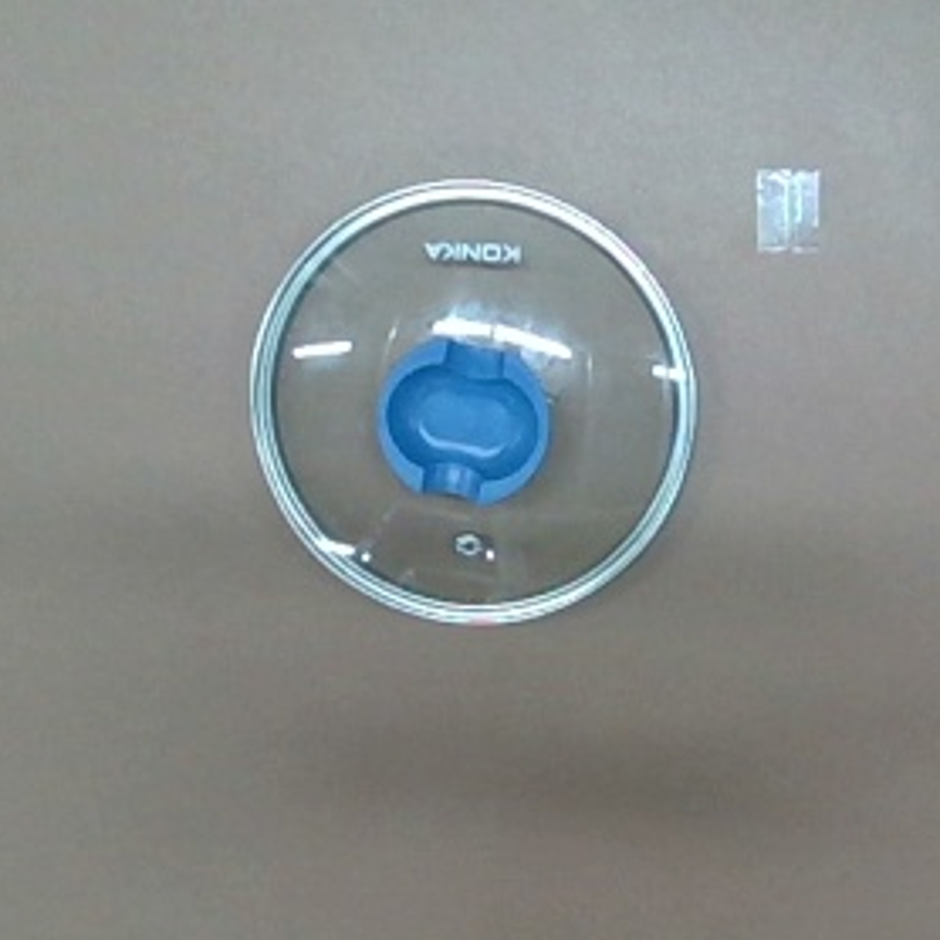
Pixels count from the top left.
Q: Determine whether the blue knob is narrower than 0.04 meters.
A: no
